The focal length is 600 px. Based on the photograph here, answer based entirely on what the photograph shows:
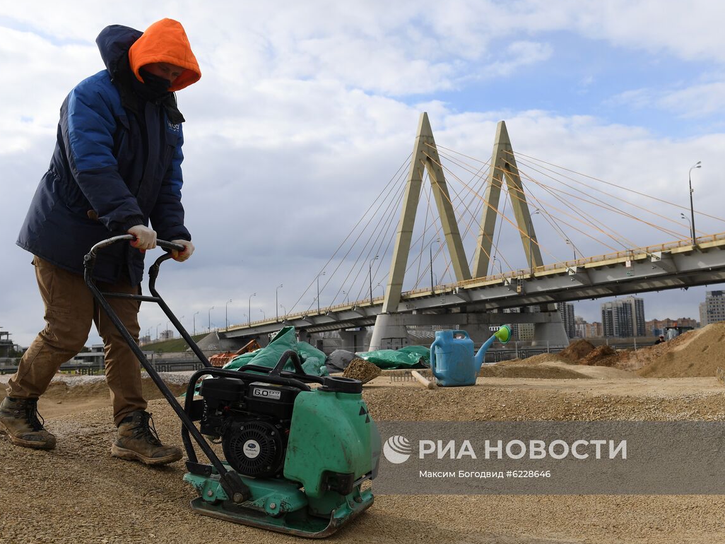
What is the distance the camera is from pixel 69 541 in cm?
259

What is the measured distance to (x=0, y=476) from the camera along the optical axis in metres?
3.13

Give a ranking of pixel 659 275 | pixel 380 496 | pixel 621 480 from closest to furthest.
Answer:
pixel 380 496
pixel 621 480
pixel 659 275

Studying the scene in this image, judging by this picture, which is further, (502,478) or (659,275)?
(659,275)

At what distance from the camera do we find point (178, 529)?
114 inches

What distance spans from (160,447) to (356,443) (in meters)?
1.45

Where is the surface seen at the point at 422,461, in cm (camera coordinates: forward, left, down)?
(590, -59, 185)

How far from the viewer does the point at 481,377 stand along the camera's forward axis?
491 inches

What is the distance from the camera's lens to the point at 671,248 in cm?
2737

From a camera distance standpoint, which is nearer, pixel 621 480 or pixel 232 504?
pixel 232 504

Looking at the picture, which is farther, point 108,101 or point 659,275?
point 659,275

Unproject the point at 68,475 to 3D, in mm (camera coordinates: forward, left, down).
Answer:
(3316, 1595, 1105)

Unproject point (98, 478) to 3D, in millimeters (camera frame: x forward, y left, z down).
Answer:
(3345, 1444, 1133)

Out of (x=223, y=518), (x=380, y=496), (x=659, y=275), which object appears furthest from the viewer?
(x=659, y=275)

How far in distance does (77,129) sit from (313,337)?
69.2 meters

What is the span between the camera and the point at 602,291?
32.7 m

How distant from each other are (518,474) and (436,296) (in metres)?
33.9

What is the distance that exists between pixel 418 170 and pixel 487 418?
29.6m

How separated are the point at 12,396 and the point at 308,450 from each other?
6.45ft

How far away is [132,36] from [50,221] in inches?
49.1

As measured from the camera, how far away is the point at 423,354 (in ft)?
42.3

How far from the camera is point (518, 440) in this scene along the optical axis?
6269 millimetres

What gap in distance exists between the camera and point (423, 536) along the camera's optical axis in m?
3.39
